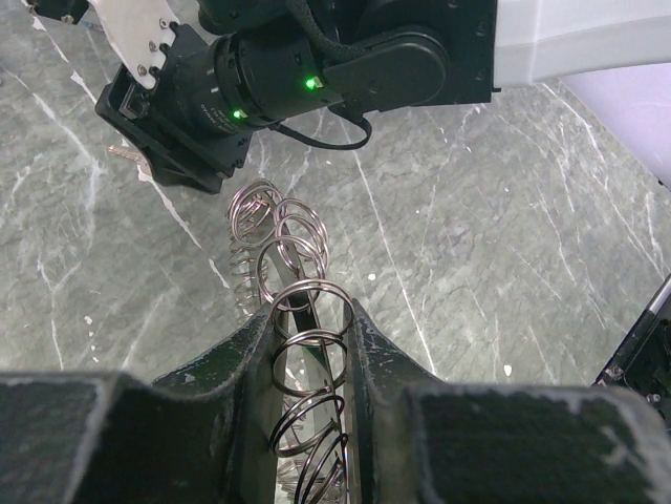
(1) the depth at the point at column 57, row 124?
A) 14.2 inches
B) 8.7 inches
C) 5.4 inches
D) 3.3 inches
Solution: A
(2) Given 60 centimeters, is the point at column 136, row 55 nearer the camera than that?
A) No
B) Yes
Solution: B
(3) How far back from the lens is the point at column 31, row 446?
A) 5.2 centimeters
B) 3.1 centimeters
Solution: B
